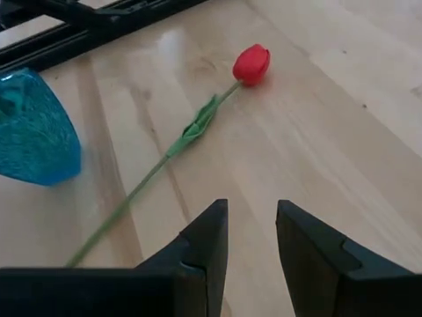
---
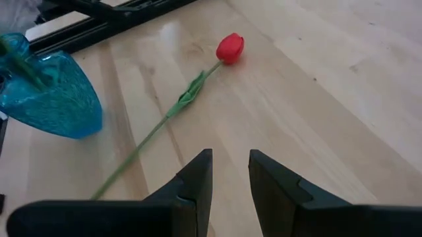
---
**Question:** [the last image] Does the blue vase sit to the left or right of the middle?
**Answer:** Left.

